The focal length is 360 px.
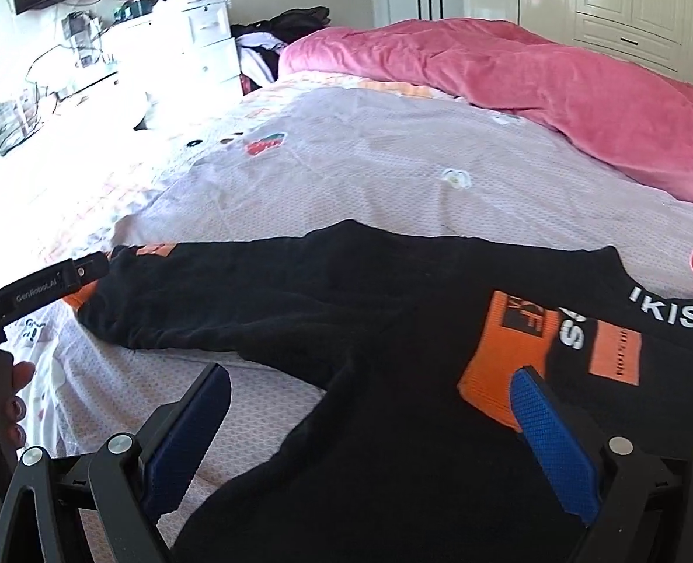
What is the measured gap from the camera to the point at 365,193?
362 mm

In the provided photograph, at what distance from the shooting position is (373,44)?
734mm

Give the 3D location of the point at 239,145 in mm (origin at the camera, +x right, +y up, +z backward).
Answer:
(-164, 202, -493)

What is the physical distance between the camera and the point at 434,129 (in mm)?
450

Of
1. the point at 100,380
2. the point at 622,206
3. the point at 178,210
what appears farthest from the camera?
the point at 178,210

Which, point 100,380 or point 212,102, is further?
point 212,102

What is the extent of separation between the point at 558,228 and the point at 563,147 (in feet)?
0.63

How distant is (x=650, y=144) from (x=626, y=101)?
0.08 metres

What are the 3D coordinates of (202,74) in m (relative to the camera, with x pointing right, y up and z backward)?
(-0.642, 0.891, -1.279)

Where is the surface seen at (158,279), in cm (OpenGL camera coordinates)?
(-17.1, 0.1, -29.3)

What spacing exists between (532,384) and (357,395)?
11.6 cm

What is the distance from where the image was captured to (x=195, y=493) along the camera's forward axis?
6.63 inches

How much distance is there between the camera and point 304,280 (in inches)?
10.64

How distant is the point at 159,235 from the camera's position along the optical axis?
363 millimetres

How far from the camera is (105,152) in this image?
101.3cm

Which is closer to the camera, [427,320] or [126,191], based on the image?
[427,320]

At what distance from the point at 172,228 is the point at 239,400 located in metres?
0.24

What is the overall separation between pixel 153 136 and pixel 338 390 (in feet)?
4.43

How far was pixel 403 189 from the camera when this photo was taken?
0.36m

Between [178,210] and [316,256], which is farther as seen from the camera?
[178,210]

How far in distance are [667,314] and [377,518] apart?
26.8cm

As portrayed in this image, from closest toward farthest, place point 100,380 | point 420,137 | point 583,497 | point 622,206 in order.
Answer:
point 583,497
point 100,380
point 622,206
point 420,137

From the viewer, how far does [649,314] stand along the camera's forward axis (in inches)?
8.30
